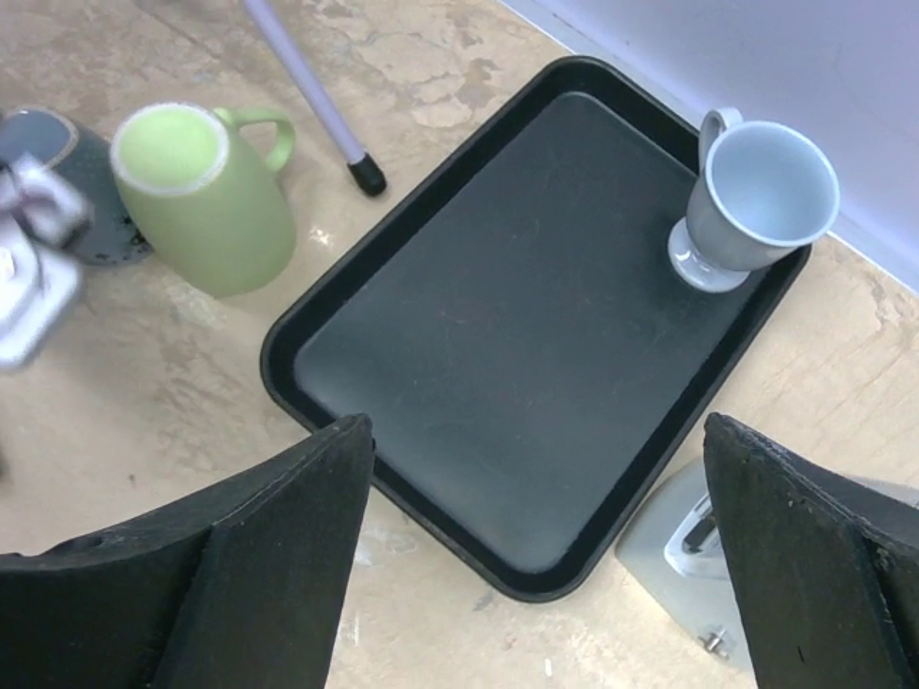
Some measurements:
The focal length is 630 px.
Input: Which image half, right or left, should the arm drop a lid in so it is on the other side from the blue-grey mug near (38, 132)?
Output: right
Input: In image terms, which way, left or right, should the gripper shift to go from the blue-grey mug near (38, 132) over to the light green mug near (207, 207)?
Output: right
Input: If the gripper drifted off the light green mug near (207, 207) and ended up over the white mug near (766, 193), which way did it drift, right or left?
Output: right
Input: Suppose the white mug near (766, 193) is slid to the left in the camera's view while the gripper stays still. Relative to the gripper, is the white mug near (766, 193) moving toward it or away from it?
Output: toward it
